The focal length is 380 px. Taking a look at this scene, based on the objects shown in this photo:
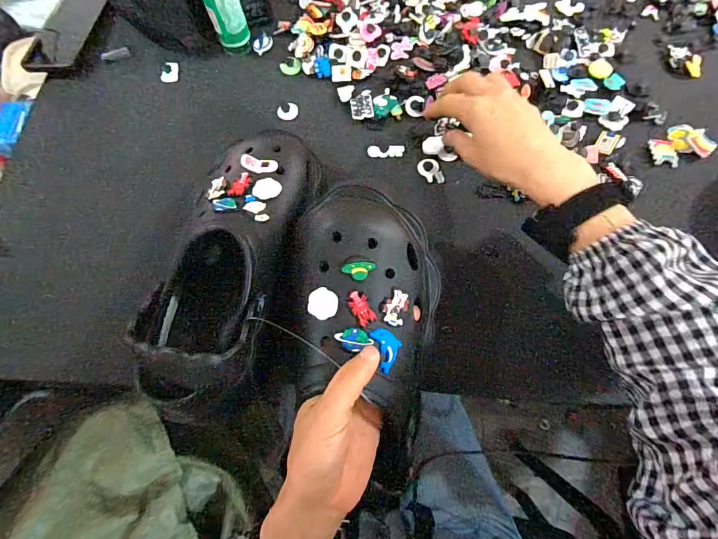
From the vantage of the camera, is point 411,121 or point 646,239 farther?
point 411,121

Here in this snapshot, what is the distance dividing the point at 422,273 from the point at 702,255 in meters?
0.204

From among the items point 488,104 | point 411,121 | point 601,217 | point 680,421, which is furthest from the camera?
point 411,121

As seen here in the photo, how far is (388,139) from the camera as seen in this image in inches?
17.47

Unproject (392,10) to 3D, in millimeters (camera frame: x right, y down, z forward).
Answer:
(44, -339, 503)

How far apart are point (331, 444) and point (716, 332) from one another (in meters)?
0.258

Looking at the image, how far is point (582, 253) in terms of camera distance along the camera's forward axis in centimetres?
29.2

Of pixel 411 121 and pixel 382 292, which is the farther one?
pixel 411 121

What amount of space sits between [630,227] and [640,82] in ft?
0.969

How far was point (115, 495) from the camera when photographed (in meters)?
0.614

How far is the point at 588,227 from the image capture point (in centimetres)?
28.7

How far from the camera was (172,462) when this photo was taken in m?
0.630

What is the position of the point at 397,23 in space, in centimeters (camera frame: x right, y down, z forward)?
(4.9, -31.4, 48.9)

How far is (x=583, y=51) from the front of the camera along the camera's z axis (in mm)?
470

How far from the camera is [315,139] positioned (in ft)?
1.482

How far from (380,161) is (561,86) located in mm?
234

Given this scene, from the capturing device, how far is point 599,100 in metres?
0.444

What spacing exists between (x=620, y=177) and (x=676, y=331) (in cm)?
21.7

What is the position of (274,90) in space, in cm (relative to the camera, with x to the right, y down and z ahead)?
(-10.5, -22.4, 48.0)

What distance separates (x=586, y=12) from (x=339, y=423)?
1.928 feet

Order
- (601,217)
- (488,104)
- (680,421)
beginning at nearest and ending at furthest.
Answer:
(680,421) → (601,217) → (488,104)

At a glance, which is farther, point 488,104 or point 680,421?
point 488,104

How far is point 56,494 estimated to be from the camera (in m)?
0.594
